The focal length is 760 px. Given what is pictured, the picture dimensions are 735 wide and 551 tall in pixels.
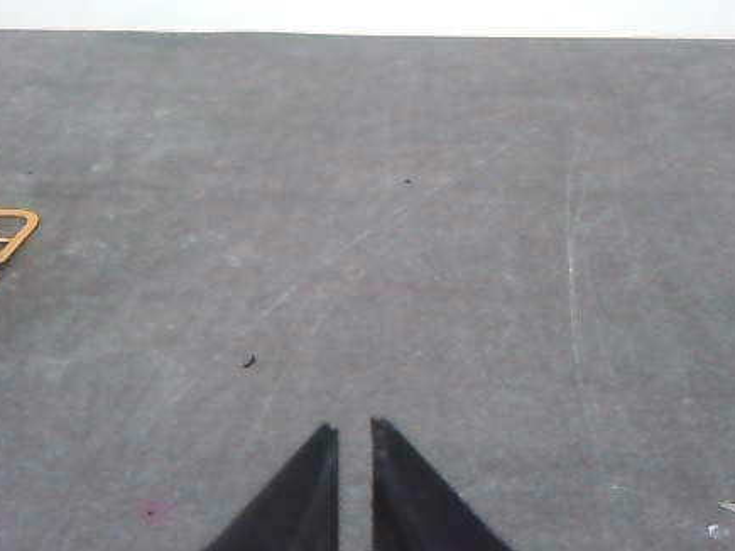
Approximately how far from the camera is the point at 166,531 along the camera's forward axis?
0.244 metres

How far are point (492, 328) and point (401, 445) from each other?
0.223 m

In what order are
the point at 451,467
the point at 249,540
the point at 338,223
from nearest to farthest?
1. the point at 249,540
2. the point at 451,467
3. the point at 338,223

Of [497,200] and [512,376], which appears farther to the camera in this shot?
[497,200]

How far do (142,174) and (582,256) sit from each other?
25.3 cm

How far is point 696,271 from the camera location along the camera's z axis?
37.5cm

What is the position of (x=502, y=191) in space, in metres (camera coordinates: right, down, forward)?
(0.077, -0.048, 0.439)

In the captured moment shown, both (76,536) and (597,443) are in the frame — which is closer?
(76,536)

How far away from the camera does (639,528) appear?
0.250m

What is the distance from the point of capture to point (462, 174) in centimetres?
45.6

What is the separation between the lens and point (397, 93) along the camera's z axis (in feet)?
1.853

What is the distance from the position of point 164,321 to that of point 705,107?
422 millimetres

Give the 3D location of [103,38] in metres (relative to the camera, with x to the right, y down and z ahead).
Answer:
(-0.230, -0.207, 0.662)

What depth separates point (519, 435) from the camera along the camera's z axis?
0.925 feet

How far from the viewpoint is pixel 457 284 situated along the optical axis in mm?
361

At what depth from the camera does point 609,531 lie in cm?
24.8

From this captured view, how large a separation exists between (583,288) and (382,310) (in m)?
0.097

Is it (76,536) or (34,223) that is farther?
(34,223)

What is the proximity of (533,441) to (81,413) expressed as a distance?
168 mm

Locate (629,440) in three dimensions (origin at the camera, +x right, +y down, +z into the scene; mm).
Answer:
(95, 60, 281)

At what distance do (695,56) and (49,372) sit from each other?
57.3cm

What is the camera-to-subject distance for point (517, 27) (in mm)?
679

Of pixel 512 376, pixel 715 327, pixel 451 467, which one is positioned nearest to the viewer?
pixel 451 467
